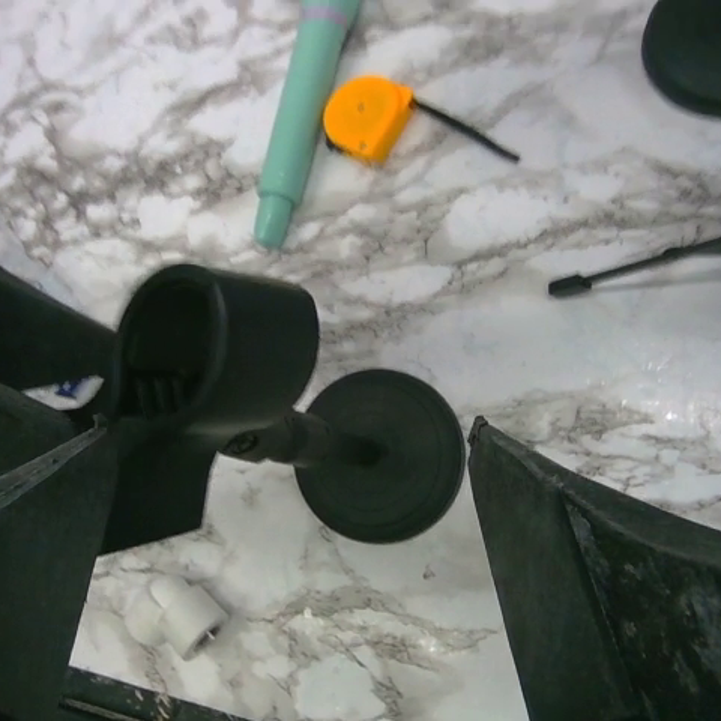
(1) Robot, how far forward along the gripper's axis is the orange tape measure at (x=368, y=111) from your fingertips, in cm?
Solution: 31.5 cm.
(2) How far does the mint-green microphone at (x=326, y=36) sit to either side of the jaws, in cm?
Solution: Right: 1.7 cm.
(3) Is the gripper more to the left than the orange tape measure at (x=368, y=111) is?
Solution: Yes.
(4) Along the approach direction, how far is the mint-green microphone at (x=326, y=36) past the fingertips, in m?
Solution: 0.367 m.
